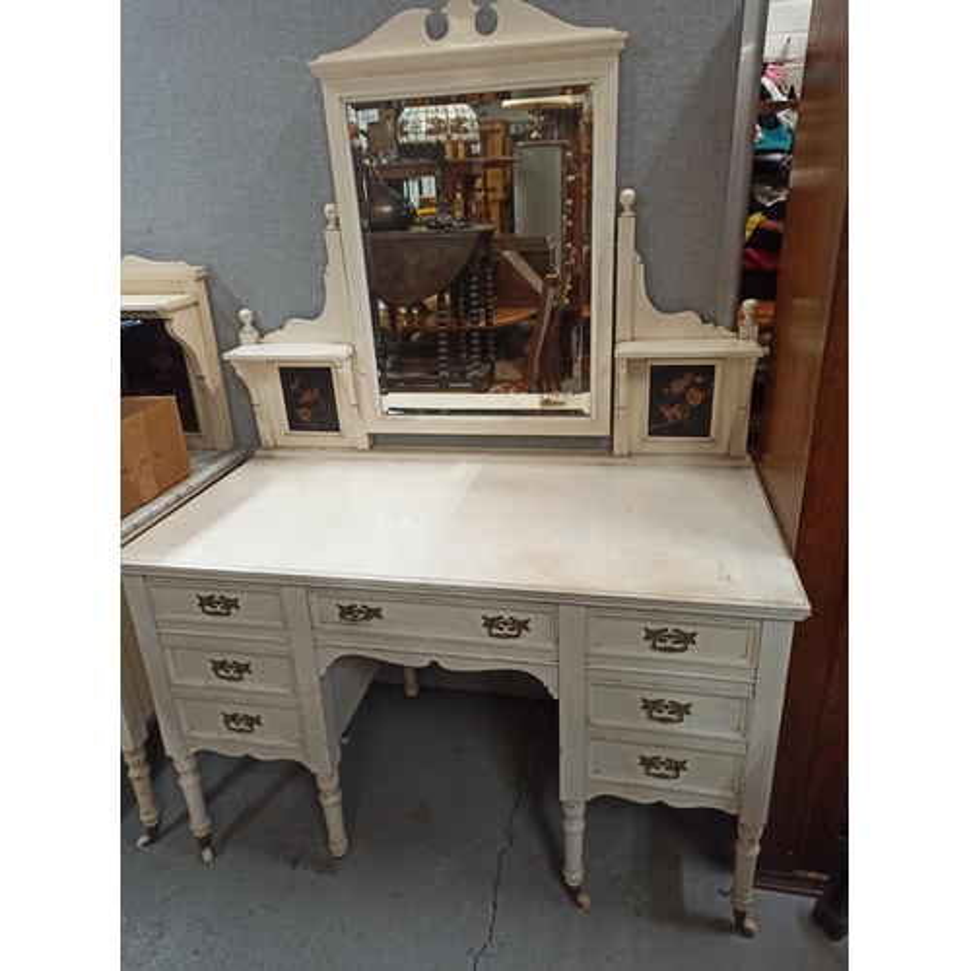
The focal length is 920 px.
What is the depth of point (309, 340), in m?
1.93
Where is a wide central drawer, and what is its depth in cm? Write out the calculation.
Location: (432, 620)
Edge pixels: (311, 614), (554, 628)
Span in the image = √((554 − 311)² + (628 − 614)²) = 243 px
True span ≈ 40.9 cm
Distance from the camera = focal length × true span ÷ span in the image = 920 × 40.9 ÷ 243 = 154.8 cm
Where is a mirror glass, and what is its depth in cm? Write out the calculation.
Location: (478, 247)
Edge pixels: (470, 92), (486, 410)
Span in the image = √((486 − 470)² + (410 − 92)²) = 318 px
True span ≈ 61.9 cm
Distance from the camera = focal length × true span ÷ span in the image = 920 × 61.9 ÷ 318 = 179.1 cm
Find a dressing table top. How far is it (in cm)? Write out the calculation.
Location: (490, 529)
Edge pixels: (134, 540), (781, 540)
Span in the image = 781 − 134 = 647 px
True span ≈ 116.6 cm
Distance from the camera = focal length × true span ÷ span in the image = 920 × 116.6 ÷ 647 = 165.8 cm
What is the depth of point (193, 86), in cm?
179.1
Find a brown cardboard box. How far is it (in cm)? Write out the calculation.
Location: (150, 449)
Edge pixels: (144, 503), (154, 397)
Span in the image = √((154 − 144)² + (503 − 397)²) = 106 px
True span ≈ 21.2 cm
Distance from the camera = focal length × true span ÷ span in the image = 920 × 21.2 ÷ 106 = 184.0 cm
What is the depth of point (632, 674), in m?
1.51
